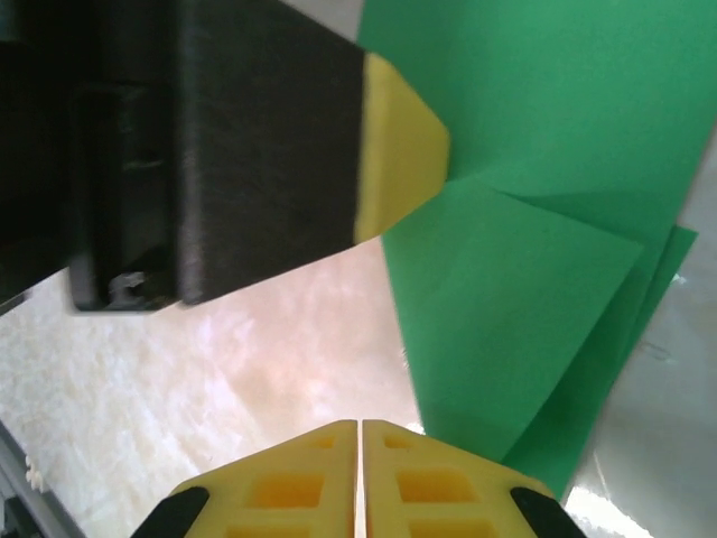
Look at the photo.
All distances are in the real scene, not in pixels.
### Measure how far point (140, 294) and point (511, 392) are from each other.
Approximately 0.087 m

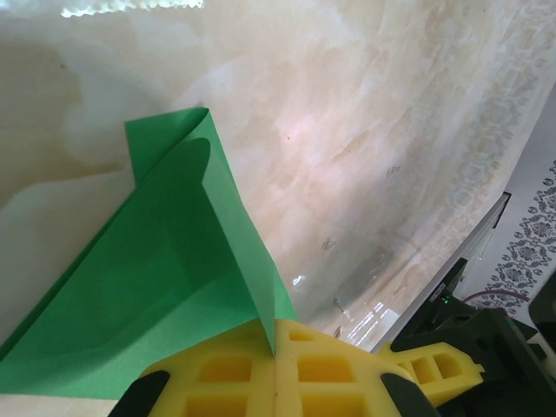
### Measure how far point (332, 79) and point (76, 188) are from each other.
Approximately 0.079 m

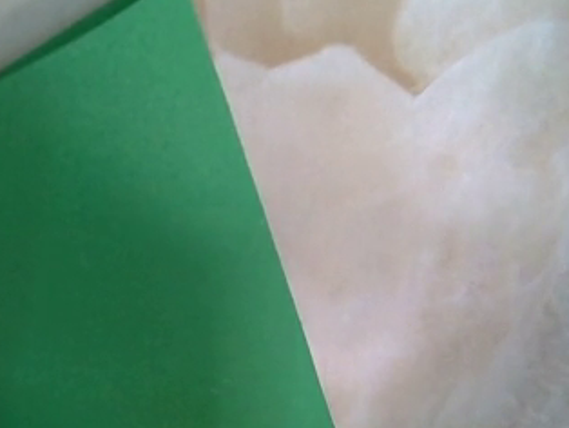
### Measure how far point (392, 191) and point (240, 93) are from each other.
Approximately 0.032 m

